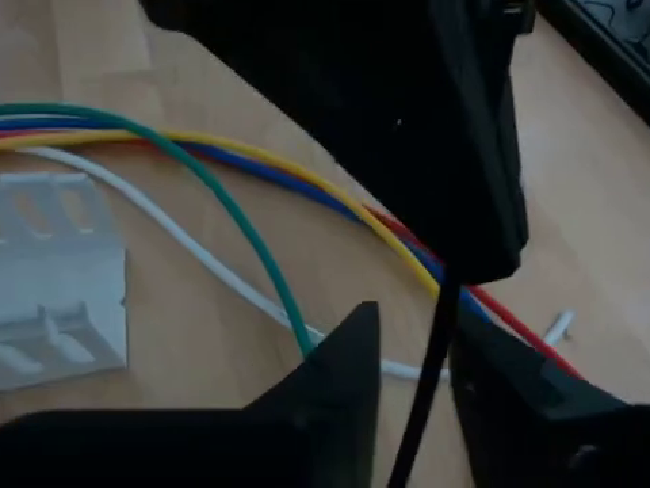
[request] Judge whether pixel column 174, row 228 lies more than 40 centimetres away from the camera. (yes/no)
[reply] no
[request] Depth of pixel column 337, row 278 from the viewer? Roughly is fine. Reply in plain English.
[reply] Roughly 20 centimetres from the viewpoint.
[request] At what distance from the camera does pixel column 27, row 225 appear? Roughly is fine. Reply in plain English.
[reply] About 17 centimetres.
